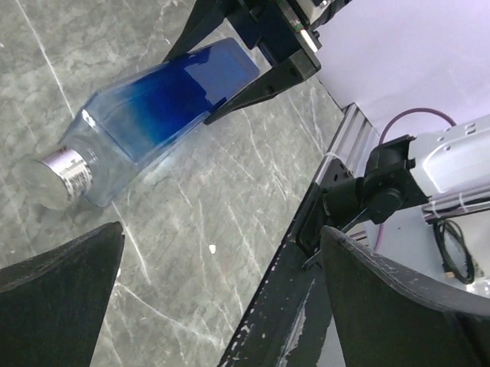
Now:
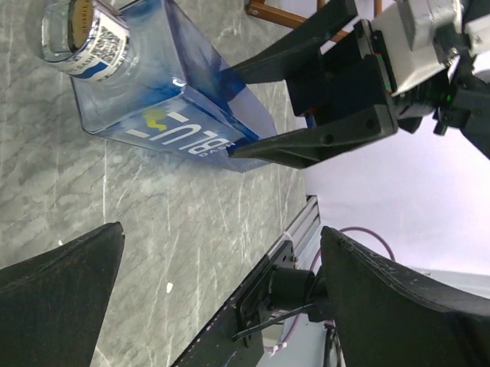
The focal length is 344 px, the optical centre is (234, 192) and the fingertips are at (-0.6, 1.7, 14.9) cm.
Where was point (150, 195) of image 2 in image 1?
[155, 182]
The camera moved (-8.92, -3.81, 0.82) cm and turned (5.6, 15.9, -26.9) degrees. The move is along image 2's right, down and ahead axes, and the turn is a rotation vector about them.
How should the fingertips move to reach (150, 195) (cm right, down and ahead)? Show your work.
In image 1: (155, 182)
Lens distortion: small
Corrected for the turn = (155, 182) rotated by (-5.6, -15.9, 26.9) degrees = (56, 153)
Disparity in x = 56 - 150 = -94 px
Pixels from centre = 56 - 234 = -178 px
Depth = (focal length * move right - pixels from centre * move ahead) / disparity = (344 * (-8.92) - (-178) * 0.82) / (-94) = (-3068.48 - (-145.96)) / (-94) = -2922.52 / (-94) = 31.1 cm
Right of the camera = (x - centre x) * depth / focal length = (150 - 234) * 31.1 / 344 = -7.6 cm
Down from the camera = (y - centre y) * depth / focal length = (195 - 192) * 31.1 / 344 = 0.3 cm
Offset = (right, down, depth) - fingertips = (-7.6, 0.3, 31.1) - (-0.6, 1.7, 14.9) = (-7.0, -1.4, 16.2) cm
Between the fingers? no
